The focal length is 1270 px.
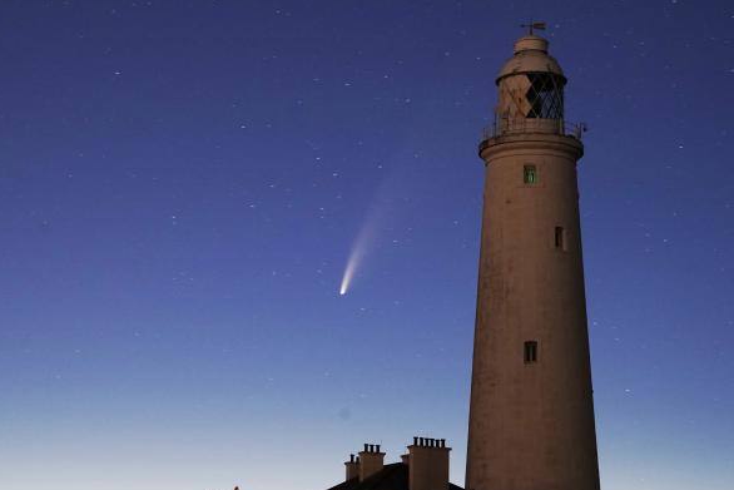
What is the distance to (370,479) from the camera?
57.7 m

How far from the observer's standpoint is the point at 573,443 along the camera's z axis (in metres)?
46.5

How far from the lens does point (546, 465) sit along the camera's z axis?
4615cm

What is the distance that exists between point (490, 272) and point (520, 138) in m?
5.26

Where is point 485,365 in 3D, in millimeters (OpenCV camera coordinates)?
(4453, 4525, 47844)

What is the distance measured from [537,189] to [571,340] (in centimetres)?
583

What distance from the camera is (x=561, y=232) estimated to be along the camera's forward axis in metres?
48.2

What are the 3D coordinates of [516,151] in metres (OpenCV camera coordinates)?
(5.75, -3.61, 48.76)

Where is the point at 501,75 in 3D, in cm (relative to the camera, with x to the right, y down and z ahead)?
(541, -680, 5100)

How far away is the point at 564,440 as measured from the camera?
46.4m

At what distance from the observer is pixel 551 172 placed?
48553 mm

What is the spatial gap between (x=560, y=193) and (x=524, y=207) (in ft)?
5.16

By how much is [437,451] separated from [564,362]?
1065 centimetres

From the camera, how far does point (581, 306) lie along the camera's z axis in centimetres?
4814

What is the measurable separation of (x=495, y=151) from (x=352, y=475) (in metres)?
19.7

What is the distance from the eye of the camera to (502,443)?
4673 cm

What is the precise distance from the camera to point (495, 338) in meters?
47.6

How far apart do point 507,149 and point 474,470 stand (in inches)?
483
